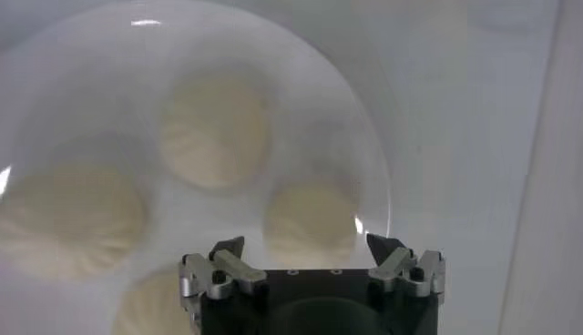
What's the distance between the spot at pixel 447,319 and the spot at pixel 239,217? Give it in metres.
0.249 metres
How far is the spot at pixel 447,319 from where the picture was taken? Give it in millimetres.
313 millimetres
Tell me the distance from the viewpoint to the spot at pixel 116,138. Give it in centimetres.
20.9 centimetres
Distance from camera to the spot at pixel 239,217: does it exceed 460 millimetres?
no
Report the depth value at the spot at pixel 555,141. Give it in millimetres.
324 millimetres
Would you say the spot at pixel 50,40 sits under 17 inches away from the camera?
yes
